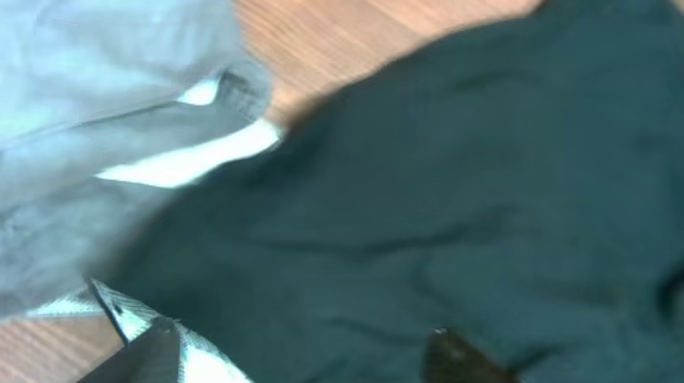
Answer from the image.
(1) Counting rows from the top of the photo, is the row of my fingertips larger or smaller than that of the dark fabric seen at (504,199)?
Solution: larger
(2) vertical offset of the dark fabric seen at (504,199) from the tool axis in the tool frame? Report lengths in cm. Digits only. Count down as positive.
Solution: +6.6
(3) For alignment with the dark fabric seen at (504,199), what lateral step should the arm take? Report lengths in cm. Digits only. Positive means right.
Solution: +12.6
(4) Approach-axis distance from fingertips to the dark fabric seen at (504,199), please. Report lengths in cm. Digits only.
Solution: 18.6
